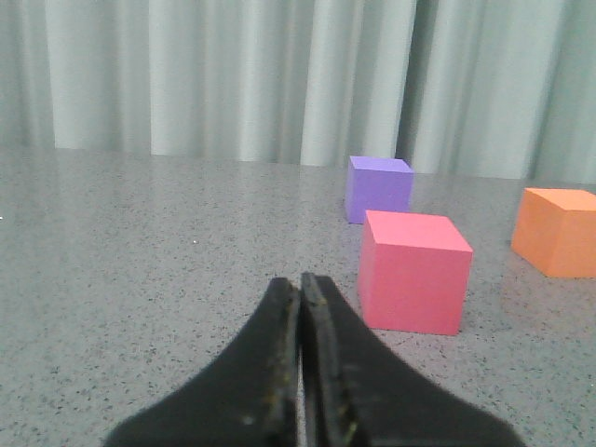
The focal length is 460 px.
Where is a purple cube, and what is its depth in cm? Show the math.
Location: (377, 189)
Endpoints: (346, 190), (412, 190)
Size in pixels = 412 - 346 = 66 px
True size: about 6.7 cm
Distance = focal length * true size / size in pixels = 460 * 6.7 / 66 = 46.7 cm
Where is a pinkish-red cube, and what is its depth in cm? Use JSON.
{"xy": [412, 270], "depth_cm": 28.5}
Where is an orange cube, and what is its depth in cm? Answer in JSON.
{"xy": [559, 232], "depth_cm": 38.3}
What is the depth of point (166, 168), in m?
0.64
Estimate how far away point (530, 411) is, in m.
0.24
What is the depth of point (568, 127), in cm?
72.7
